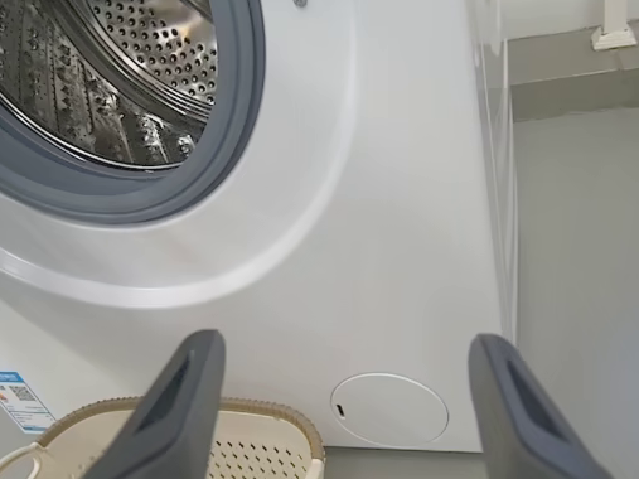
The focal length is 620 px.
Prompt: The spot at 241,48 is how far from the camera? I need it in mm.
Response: 381 mm

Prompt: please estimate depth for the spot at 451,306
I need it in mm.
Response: 443 mm

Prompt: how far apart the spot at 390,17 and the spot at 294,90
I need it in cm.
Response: 8.4 cm

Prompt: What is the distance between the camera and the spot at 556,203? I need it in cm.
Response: 83.8 cm

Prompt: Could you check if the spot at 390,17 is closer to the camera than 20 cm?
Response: no

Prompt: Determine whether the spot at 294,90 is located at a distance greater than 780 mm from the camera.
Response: no

